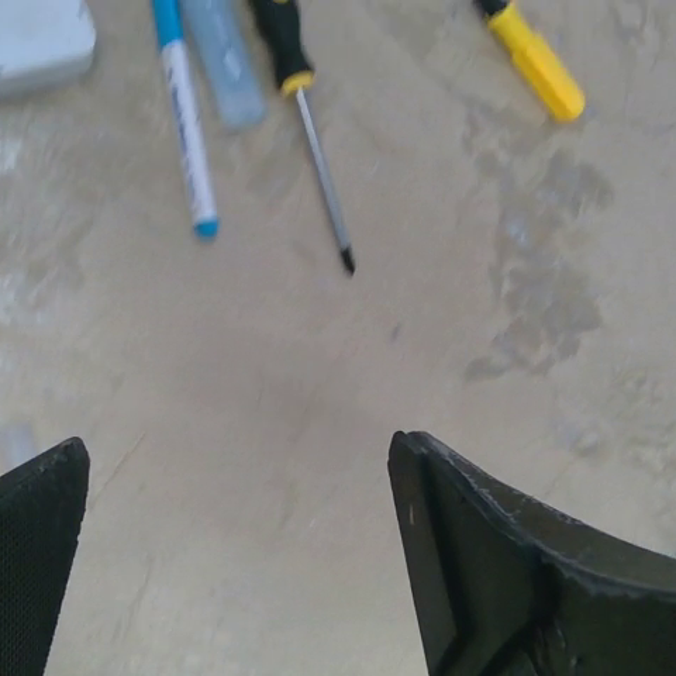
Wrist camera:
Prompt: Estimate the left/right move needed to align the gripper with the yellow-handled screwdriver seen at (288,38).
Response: 1.1 centimetres right

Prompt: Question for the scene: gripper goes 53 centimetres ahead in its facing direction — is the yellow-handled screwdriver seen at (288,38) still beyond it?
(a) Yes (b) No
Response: (b) No

